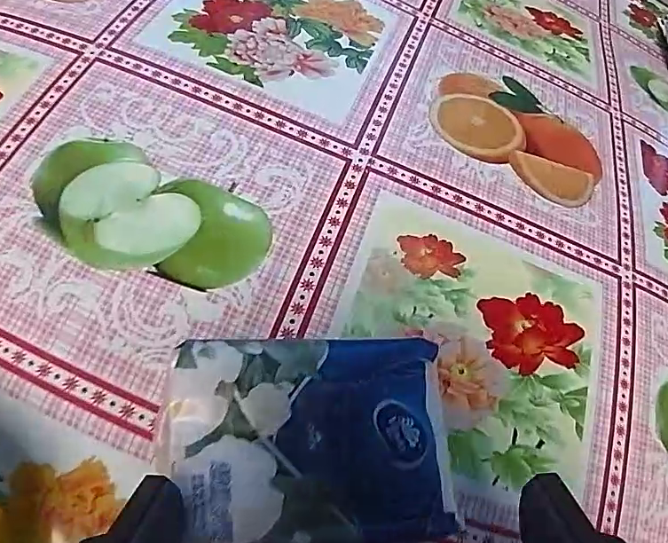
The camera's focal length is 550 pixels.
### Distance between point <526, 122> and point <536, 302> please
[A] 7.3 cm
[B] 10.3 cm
[B]

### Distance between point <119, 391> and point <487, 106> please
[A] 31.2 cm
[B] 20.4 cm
[B]

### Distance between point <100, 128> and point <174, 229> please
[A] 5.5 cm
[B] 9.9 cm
[A]

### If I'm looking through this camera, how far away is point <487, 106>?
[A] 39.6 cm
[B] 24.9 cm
[B]

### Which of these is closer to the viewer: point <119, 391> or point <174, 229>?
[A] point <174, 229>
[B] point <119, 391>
[B]

